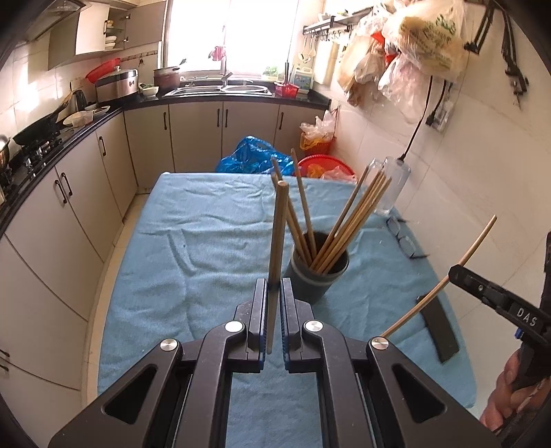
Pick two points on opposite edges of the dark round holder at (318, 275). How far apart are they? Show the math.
Real size: about 6.9 cm
Edges: (289, 261), (335, 281)
Size in the image = sqrt((335 - 289)^2 + (281 - 261)^2) = 50 px
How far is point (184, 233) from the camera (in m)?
0.40
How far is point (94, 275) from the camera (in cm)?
85.2
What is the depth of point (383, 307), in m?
0.34
